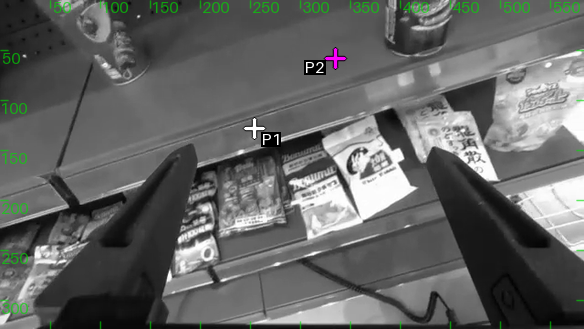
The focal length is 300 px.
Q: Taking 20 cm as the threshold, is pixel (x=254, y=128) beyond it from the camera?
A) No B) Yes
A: B)
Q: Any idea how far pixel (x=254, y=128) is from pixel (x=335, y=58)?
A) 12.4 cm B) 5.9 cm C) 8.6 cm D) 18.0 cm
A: A)
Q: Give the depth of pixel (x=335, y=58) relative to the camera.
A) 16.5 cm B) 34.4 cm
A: B)
